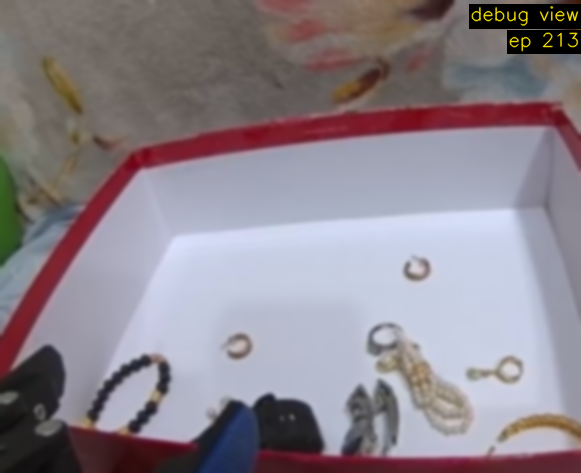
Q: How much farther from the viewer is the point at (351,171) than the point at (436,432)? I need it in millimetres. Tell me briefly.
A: by 130 mm
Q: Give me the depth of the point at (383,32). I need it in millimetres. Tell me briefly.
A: I'd estimate 362 mm.
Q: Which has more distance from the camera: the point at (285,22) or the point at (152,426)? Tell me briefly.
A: The point at (285,22) is the more distant one.
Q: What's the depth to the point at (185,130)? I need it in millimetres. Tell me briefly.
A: It's roughly 470 mm from the lens.
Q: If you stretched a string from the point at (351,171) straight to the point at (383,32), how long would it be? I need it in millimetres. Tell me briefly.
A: About 114 mm, straight-line.
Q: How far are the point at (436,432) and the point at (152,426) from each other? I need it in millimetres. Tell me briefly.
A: Approximately 173 mm.
